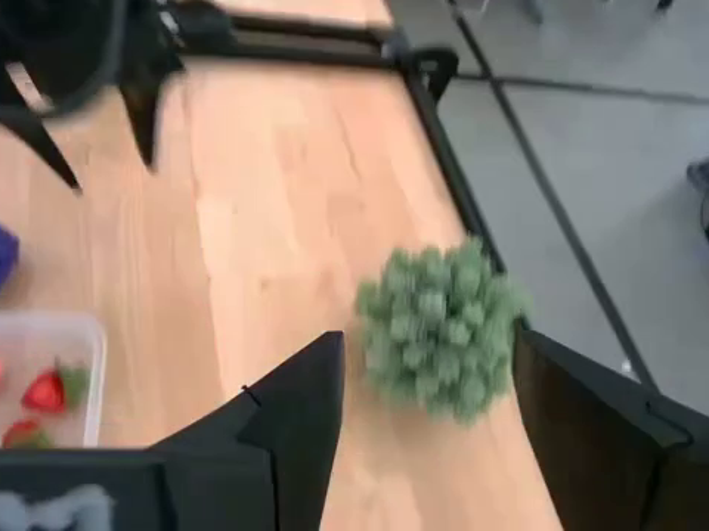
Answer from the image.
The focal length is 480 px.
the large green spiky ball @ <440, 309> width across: 4.6 in
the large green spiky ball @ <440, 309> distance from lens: 13.9 in
